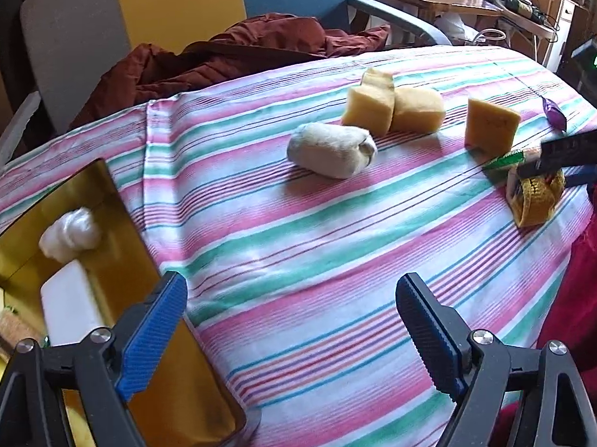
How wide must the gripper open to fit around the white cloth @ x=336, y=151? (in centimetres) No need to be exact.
5
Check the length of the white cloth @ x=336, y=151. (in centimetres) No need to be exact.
8
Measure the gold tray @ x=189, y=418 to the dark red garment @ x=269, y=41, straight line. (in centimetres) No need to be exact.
59
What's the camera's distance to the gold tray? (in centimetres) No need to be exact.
15
